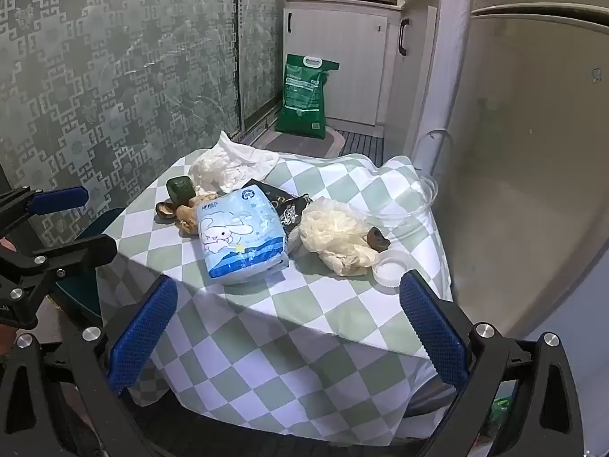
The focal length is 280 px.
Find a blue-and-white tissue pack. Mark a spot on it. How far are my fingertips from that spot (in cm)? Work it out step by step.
Where the fingertips would meet: pixel (288, 270), depth ≈ 12.9 cm
Blue-and-white tissue pack: pixel (238, 225), depth ≈ 19.6 cm
Forward = object depth - fingertip depth = 19.6 - 12.9 = 6.7 cm
Right of the fingertips ≈ -3.6 cm
Down from the fingertips ≈ -1.5 cm
Total distance = √(forward² + right² + down²) = √(6.7² + (-3.6)² + (-1.5)²) = 7.8 cm
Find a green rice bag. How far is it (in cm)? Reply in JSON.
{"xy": [301, 115], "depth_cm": 135.7}
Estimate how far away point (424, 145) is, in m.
0.523
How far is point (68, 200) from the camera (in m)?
0.182
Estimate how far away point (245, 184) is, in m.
0.258
